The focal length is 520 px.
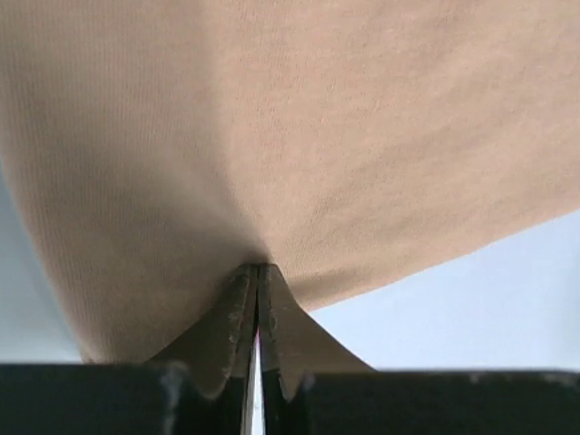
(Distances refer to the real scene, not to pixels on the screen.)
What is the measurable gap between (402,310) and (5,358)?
14.5 cm

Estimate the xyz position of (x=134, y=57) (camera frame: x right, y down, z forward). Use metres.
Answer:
(-0.034, -0.034, 0.109)

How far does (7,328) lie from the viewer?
0.406 feet

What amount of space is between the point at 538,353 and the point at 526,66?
0.648ft

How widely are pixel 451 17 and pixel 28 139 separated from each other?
0.382ft

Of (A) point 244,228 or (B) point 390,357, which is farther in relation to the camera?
(B) point 390,357

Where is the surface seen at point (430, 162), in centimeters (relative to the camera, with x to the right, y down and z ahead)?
(4.5, -1.8, 17.1)

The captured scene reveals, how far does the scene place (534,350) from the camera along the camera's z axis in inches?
11.91

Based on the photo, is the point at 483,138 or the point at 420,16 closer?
the point at 420,16

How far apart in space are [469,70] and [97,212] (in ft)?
0.39

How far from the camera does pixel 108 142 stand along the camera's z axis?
0.11m

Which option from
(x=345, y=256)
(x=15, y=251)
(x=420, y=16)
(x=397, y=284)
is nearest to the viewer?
(x=15, y=251)

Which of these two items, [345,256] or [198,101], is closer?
[198,101]

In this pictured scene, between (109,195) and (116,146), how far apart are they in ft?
0.04

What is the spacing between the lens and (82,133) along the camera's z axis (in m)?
0.11

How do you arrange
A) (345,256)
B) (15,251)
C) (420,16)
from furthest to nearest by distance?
1. (345,256)
2. (420,16)
3. (15,251)

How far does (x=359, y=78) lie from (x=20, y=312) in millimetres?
107

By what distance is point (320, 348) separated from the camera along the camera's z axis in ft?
0.29

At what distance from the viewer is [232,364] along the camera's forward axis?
0.08 m

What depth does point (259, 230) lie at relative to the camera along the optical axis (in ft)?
0.49

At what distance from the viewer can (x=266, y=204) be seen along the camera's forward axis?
0.479 feet

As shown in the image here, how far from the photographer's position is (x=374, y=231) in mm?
171

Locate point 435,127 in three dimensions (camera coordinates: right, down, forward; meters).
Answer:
(0.045, -0.028, 0.165)
